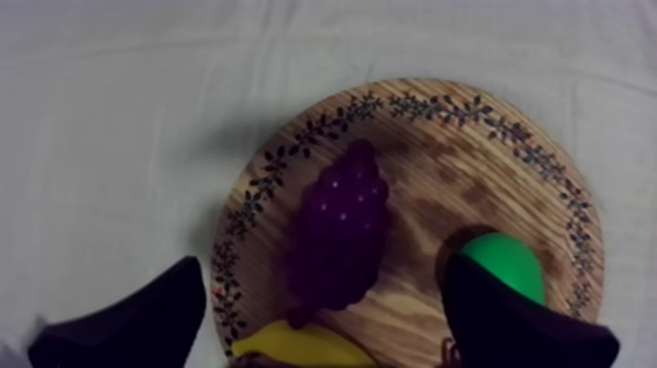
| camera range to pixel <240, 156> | 29cm |
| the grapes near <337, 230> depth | 24cm |
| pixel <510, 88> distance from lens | 28cm |
